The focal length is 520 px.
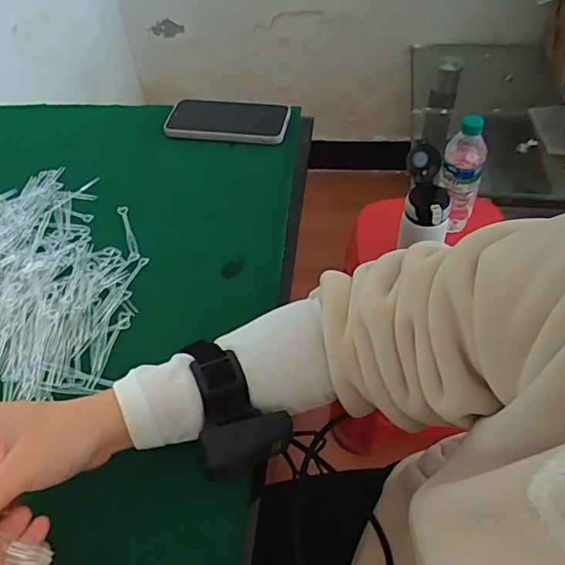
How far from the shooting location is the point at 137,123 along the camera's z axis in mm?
674

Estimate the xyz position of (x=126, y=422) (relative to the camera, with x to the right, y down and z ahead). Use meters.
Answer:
(-0.110, 0.099, 0.368)

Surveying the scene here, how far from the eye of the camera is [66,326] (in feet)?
1.60

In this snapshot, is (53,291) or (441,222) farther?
(441,222)

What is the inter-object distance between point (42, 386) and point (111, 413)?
123mm

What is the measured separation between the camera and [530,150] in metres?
1.11

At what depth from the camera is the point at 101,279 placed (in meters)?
0.52

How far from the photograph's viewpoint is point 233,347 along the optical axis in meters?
0.40

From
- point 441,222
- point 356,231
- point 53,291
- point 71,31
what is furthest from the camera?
point 71,31

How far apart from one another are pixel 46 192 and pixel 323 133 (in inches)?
45.42

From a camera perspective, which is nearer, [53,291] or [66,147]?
[53,291]

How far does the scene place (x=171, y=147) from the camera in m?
0.67

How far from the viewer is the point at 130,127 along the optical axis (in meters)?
0.67

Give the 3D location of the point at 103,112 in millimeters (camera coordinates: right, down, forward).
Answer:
(-244, -231, 709)

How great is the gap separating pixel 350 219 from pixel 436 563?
1.25 metres

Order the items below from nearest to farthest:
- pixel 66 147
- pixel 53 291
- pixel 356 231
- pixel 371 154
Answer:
pixel 53 291
pixel 66 147
pixel 356 231
pixel 371 154

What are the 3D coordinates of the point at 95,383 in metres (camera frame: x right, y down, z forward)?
(-0.162, 0.087, 0.453)

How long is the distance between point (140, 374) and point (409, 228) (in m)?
0.57

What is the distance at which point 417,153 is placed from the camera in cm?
80.1

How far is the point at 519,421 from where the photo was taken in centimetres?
27.5

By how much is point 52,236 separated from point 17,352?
151 millimetres

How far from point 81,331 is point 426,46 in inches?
51.11

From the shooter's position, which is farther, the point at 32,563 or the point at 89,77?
the point at 89,77
